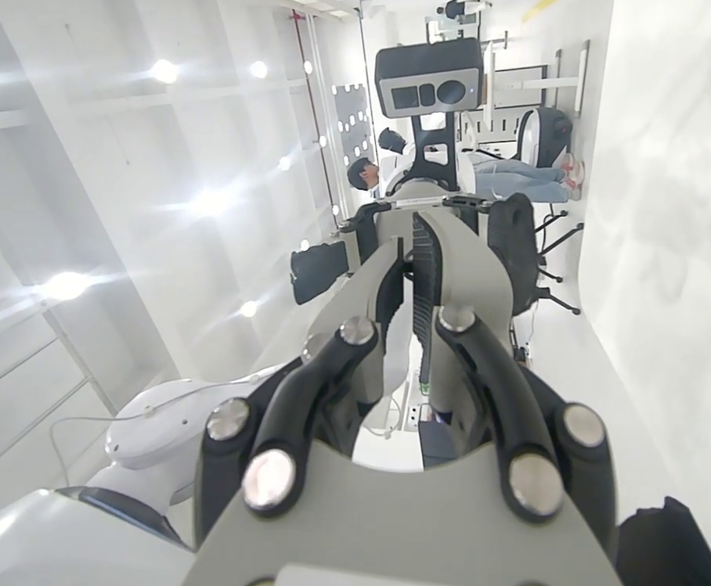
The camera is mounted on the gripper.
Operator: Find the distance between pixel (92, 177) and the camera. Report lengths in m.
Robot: I'd estimate 4.056 metres.
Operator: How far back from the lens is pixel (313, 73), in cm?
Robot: 646.2 centimetres from the camera.
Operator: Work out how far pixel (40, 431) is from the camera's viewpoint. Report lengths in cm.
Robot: 446.5 centimetres.
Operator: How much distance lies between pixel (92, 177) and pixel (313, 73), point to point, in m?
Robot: That's roughly 4.370 metres.
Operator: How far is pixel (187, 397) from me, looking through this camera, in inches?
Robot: It's 21.0 inches away.
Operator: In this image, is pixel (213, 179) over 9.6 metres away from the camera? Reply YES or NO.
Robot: NO
